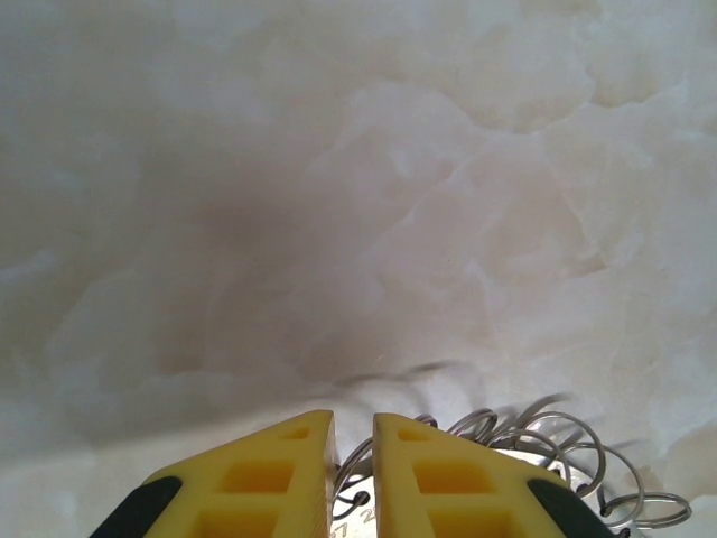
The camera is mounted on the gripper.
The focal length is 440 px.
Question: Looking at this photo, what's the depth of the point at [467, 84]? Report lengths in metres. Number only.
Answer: 0.108

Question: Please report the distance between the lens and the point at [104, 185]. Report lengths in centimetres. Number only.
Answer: 9.5

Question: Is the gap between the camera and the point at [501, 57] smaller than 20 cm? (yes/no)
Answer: yes

